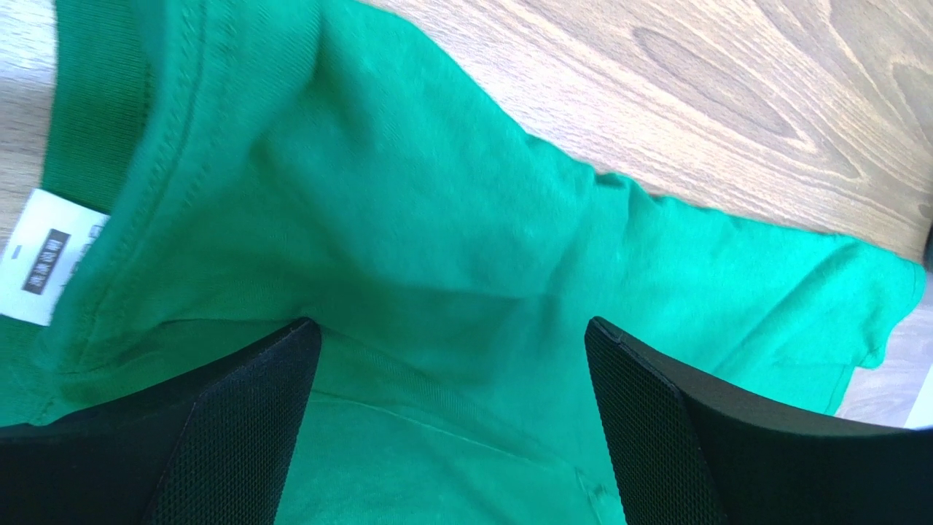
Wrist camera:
**Question:** How big is the sideways gap from the hand to the white label at (60, 227), and which way?
**Answer:** 3.7 inches left

**Question:** To grab the green t-shirt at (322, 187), do I steer left or right?
**Answer:** Left

**Question:** What depth does the camera see the white label at (60, 227) at?
**Answer:** 4.5 inches

**Question:** How far forward is the green t-shirt, measured from the fingertips along where the gripper points?
**Answer:** 1.0 inches

